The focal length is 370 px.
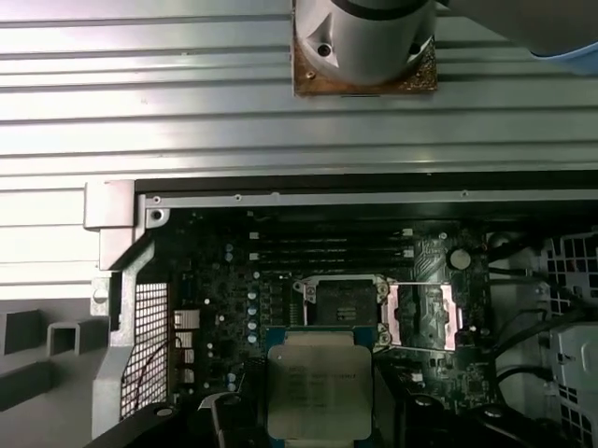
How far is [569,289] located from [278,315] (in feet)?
0.896

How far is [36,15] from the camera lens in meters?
0.427

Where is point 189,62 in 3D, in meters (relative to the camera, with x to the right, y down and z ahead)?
(-0.123, -0.189, 0.419)

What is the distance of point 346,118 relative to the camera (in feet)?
1.343

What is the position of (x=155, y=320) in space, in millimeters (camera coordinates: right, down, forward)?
(-116, 76, 303)

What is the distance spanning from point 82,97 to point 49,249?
174mm

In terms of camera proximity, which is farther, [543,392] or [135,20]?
[135,20]

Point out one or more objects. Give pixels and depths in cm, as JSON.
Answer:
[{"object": "cpu", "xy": [320, 387], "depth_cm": 15.0}, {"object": "open black socket", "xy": [341, 303], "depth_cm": 36.2}]

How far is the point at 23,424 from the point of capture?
0.367 meters

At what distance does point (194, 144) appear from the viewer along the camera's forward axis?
40.7 cm

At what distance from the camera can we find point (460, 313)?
0.312 meters

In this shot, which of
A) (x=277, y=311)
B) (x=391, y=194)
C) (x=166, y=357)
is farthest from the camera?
(x=277, y=311)

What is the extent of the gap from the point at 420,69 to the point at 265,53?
0.173 metres

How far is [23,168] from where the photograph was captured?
1.331ft

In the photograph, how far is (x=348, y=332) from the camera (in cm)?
16.1

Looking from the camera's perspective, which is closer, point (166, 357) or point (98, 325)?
point (166, 357)

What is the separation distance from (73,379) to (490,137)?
20.05 inches

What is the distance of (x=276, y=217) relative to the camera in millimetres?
368
